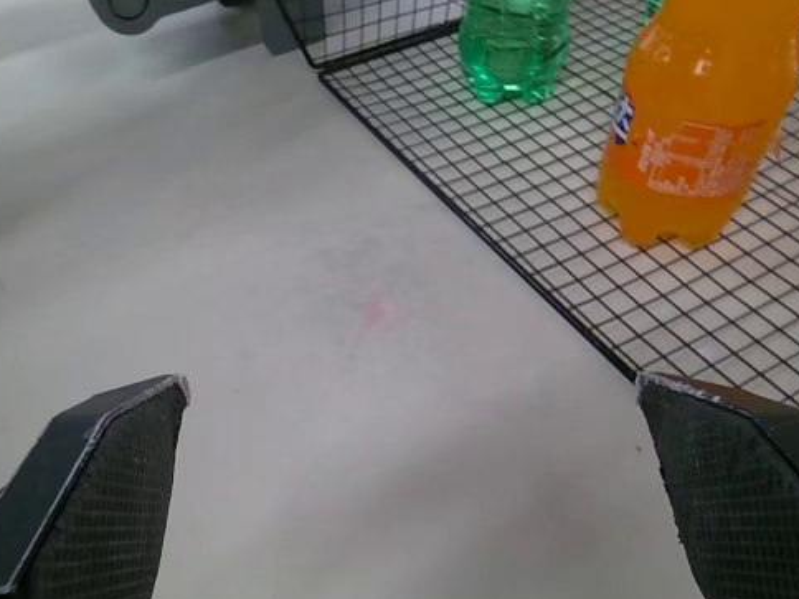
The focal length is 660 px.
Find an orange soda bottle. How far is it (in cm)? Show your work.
Pixel: (702, 101)
Endpoints: (628, 60), (780, 118)
Size in the image = √((780 - 628)² + (118 - 60)²) = 163 px
Actual size ≈ 6.0 cm
Depth = focal length × actual size / size in the image = 660 × 6.0 / 163 = 24.3 cm
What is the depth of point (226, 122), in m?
0.373
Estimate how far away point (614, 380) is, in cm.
24.4
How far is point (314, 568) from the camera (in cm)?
20.4
